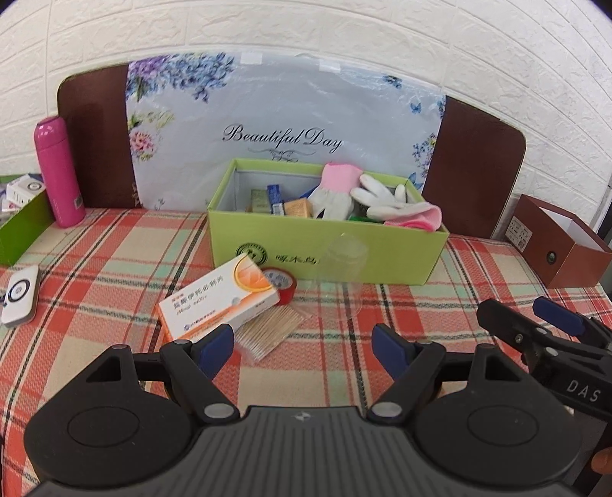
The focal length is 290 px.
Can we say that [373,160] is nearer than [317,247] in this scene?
No

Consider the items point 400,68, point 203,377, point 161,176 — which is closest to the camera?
point 203,377

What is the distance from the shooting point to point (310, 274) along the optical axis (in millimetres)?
341

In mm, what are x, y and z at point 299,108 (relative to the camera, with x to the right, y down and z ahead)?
(-3, -210, 360)

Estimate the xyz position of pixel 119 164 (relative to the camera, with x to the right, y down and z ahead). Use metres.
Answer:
(-0.305, -0.157, 0.387)

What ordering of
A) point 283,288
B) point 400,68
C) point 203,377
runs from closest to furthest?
point 203,377 → point 283,288 → point 400,68

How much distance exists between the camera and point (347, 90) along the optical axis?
0.345 meters

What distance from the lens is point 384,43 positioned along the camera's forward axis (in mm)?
317

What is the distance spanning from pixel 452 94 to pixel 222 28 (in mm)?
370

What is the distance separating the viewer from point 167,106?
1.103 feet

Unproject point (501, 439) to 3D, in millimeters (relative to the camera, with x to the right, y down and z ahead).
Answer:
(43, 39, 41)

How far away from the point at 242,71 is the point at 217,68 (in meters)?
0.036

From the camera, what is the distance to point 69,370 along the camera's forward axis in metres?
0.198

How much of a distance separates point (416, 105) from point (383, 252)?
238mm

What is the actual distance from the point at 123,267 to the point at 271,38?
0.373 meters

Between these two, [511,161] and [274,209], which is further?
[511,161]

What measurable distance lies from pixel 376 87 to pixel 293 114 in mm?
127

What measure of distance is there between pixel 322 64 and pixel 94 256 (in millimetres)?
416

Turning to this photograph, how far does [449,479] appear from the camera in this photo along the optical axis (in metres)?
0.036

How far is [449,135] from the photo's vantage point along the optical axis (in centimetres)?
38.6

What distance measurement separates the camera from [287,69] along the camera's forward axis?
0.324 metres

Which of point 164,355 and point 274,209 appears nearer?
point 164,355

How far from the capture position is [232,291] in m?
0.268
